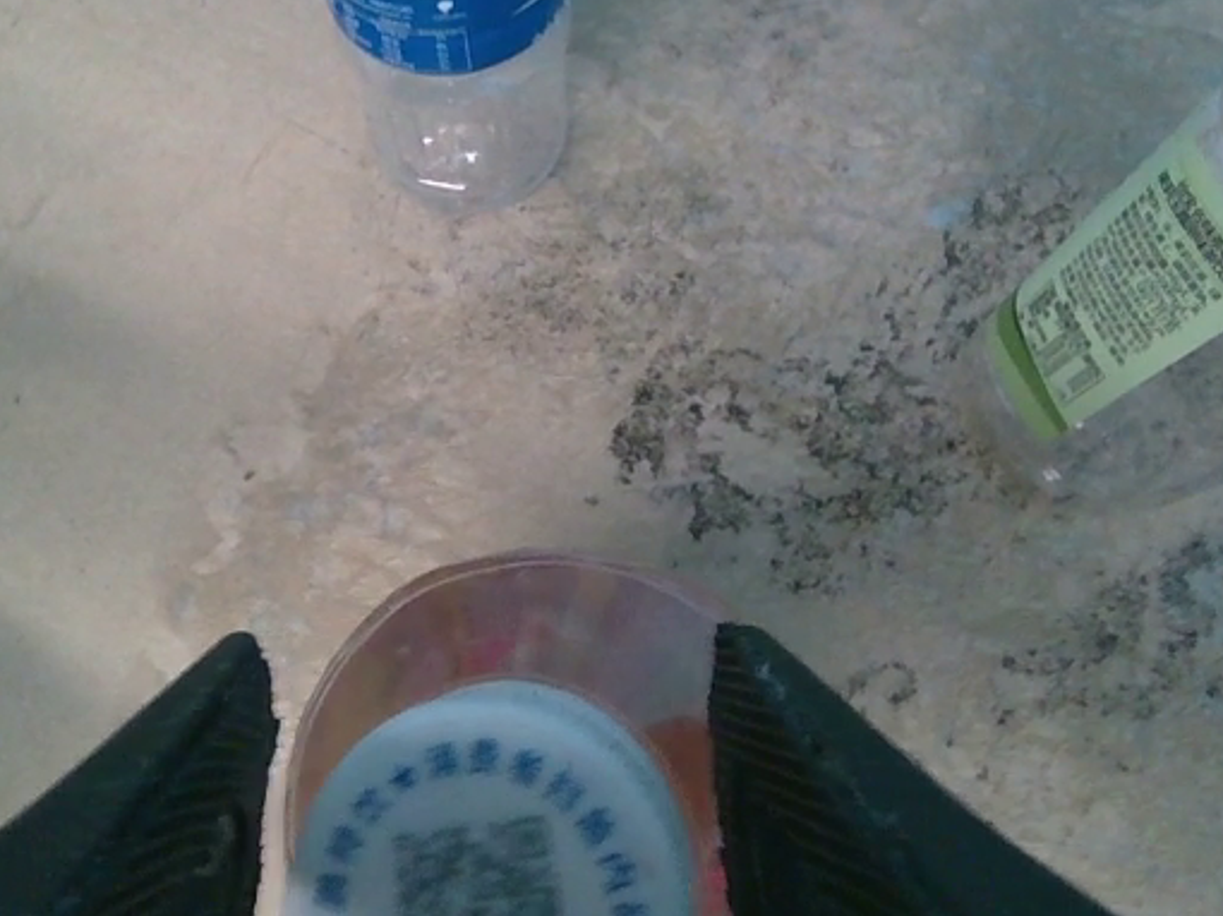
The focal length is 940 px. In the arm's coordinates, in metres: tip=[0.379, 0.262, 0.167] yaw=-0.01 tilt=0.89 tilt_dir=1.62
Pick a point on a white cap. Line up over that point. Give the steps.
White cap: at (483, 828)
Spot straight below the gripper: (491, 679)
Gap right in the picture ~ 0.000 m
Gap up in the picture ~ -0.013 m
Picture right, in the arm's axes = (cos(yaw), sin(yaw)) = (cos(-0.01), sin(-0.01)) = (1.000, -0.010)
Picture up, in the arm's axes = (-sin(yaw), cos(yaw)) = (0.010, 1.000)
Move = gap right * picture right + gap up * picture up = 0.000 * (1.000, -0.010) + (-0.013) * (0.010, 1.000) = (0.000, -0.013) m
Target = tip + move = (0.379, 0.262) + (0.000, -0.013) = (0.379, 0.249) m
Length of the move = sqrt(0.000**2 + (-0.013)**2) = 0.013 m
Lined up before the move (within 0.02 m)? 0.013 < 0.02, so yes
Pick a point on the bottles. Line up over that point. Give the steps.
Bottles: at (1121, 312)
Spot straight below the gripper: (491, 679)
Gap right in the picture ~ 0.119 m
Gap up in the picture ~ 0.074 m
Picture right, in the arm's axes = (cos(yaw), sin(yaw)) = (cos(-0.01), sin(-0.01)) = (1.000, -0.010)
Picture up, in the arm's axes = (-sin(yaw), cos(yaw)) = (0.010, 1.000)
Move = gap right * picture right + gap up * picture up = 0.119 * (1.000, -0.010) + 0.074 * (0.010, 1.000) = (0.120, 0.073) m
Target = tip + move = (0.379, 0.262) + (0.120, 0.073) = (0.499, 0.335) m
Length of the move = sqrt(0.120**2 + 0.073**2) = 0.140 m
Lined up before the move (within 0.02 m)? 0.140 >= 0.02, so no
